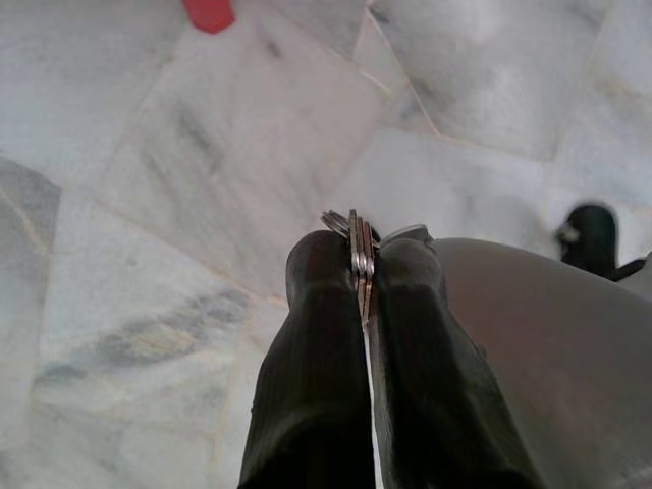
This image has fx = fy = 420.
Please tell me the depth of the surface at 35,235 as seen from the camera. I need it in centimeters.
64.0 centimeters

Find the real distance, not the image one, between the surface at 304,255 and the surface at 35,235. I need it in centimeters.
70.7 centimeters

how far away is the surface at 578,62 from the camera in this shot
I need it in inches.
22.8 inches

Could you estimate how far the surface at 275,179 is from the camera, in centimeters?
61.1 centimeters

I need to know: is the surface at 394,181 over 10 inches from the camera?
Yes

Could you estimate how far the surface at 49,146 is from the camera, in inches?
24.5 inches

